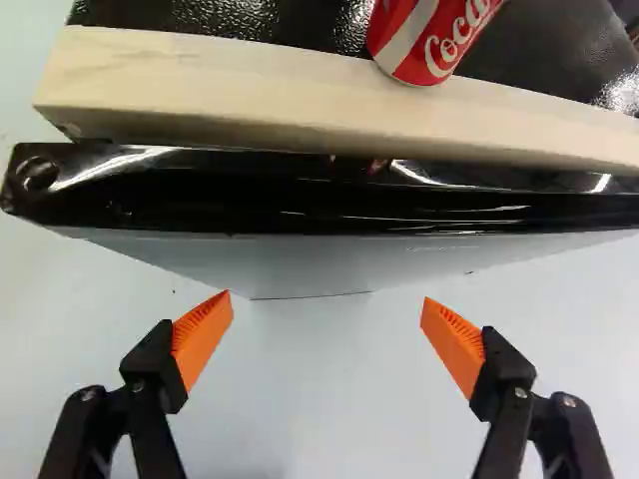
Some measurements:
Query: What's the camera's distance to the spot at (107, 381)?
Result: About 0.666 m.
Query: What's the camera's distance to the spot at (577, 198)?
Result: About 0.164 m.
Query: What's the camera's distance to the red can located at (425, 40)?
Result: About 0.114 m.
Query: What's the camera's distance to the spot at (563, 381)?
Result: About 1.037 m.
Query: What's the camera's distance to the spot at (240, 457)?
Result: About 0.739 m.
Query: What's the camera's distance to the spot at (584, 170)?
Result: About 0.168 m.
